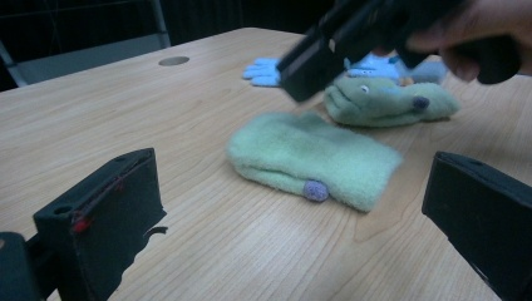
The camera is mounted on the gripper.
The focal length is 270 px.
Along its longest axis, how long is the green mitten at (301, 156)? 10.5 cm.
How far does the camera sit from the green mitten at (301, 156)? 18.3 cm.
